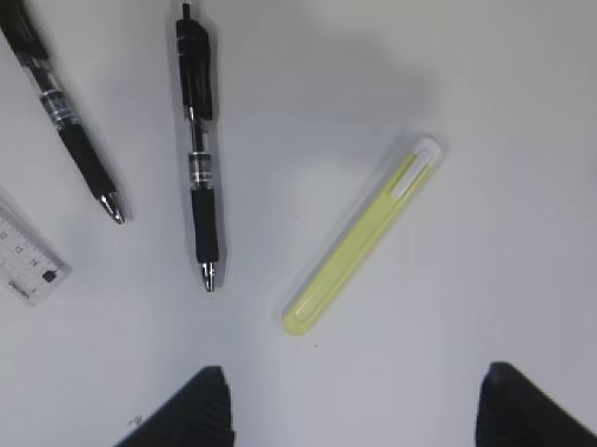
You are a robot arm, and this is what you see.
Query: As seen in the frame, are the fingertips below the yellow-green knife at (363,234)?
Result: Yes.
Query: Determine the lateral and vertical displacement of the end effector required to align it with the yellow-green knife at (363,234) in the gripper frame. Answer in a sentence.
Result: Aligning the claw with the yellow-green knife at (363,234) in gripper coordinates takes 1 cm to the right and 4 cm down.
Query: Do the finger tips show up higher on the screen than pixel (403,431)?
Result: Yes.
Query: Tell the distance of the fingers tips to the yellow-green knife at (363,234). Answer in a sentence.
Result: The gap from the gripper tips to the yellow-green knife at (363,234) is around 19 cm.
